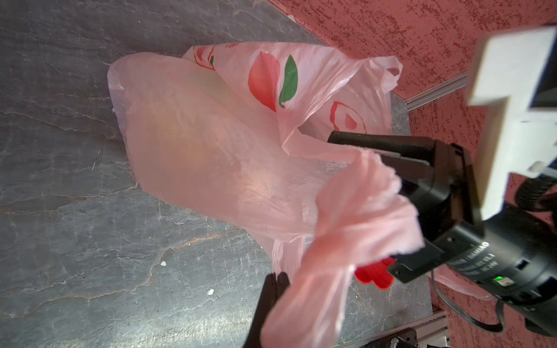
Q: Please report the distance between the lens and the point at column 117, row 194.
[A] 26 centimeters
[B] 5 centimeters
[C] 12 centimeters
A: A
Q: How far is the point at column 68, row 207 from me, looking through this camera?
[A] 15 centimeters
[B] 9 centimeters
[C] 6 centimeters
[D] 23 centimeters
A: D
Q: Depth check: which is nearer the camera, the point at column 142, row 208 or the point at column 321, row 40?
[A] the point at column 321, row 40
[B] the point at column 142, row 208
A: B
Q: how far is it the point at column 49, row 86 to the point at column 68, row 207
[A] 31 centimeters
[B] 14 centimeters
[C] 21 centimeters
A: B
